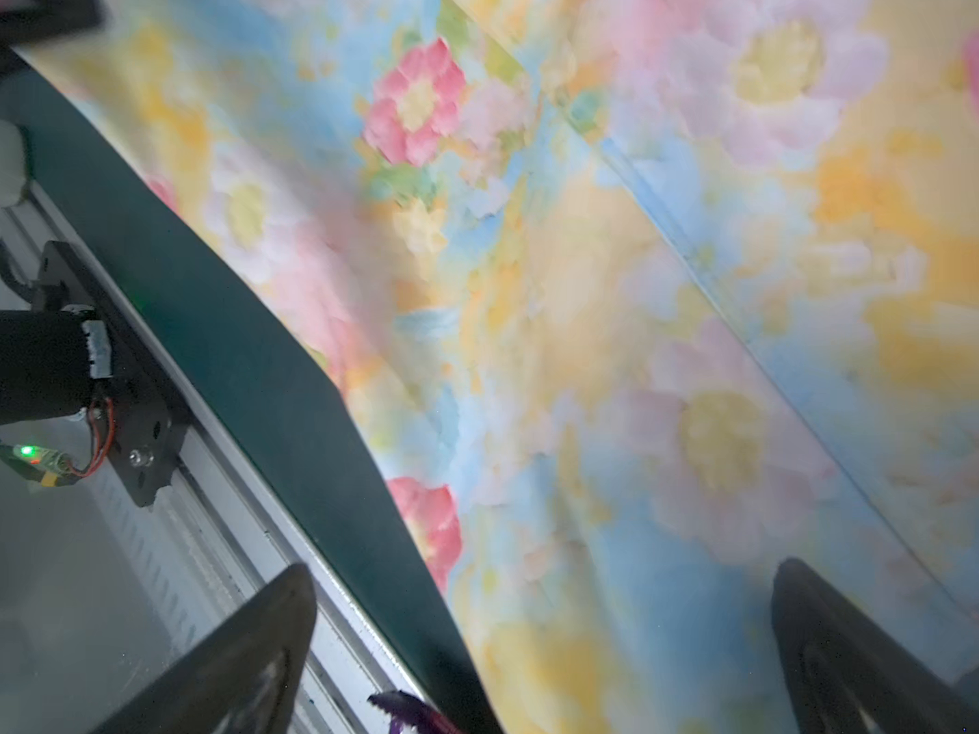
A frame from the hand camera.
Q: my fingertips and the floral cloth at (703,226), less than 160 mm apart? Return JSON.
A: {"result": true}
